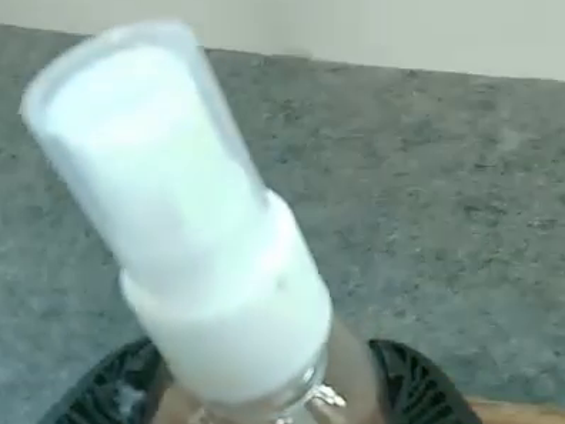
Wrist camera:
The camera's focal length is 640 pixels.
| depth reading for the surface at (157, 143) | 78 mm. |
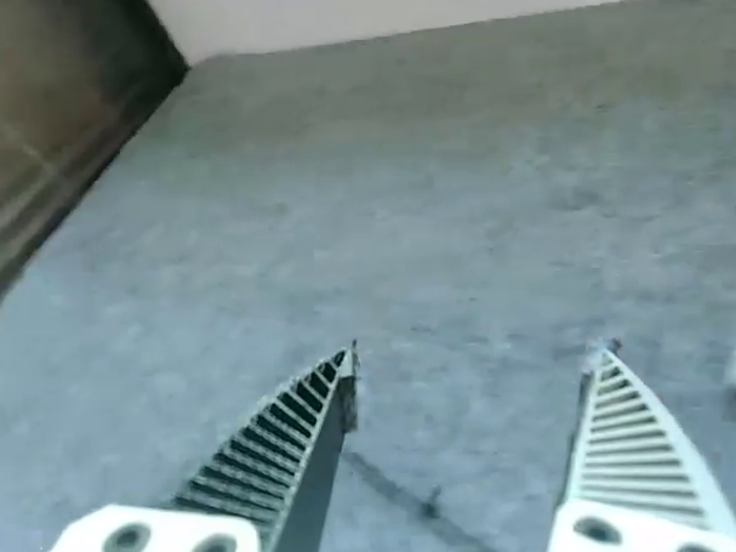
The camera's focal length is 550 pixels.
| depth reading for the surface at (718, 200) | 260 mm. |
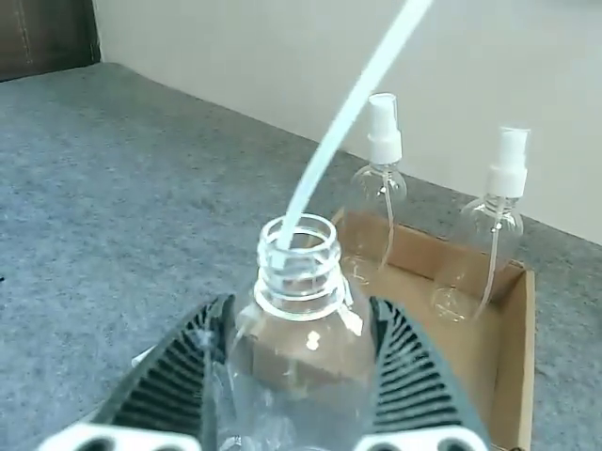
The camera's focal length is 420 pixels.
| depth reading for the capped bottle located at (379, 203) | 302 mm. |
